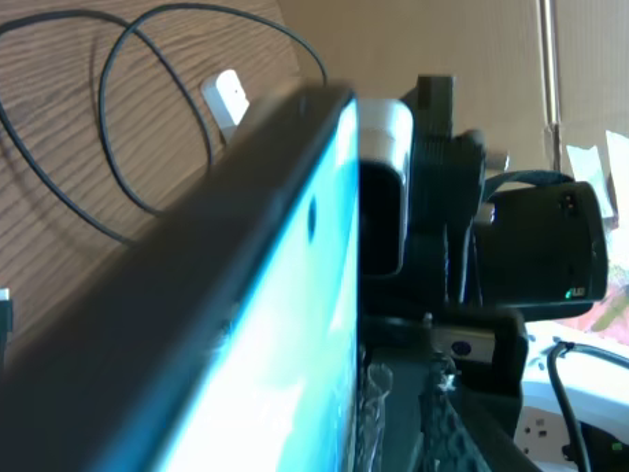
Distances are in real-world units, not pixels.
Report the point-to-point distance between the spot at <13, 213> and the spot at <392, 169>. Straight line: 30.2 centimetres.
Could you estimate how far the spot at <621, 280> is from the camera? It's about 94.4 centimetres away.
Find which of the spot at <540, 390> and the spot at <569, 37> lies farther from the camera. Farther: the spot at <569, 37>
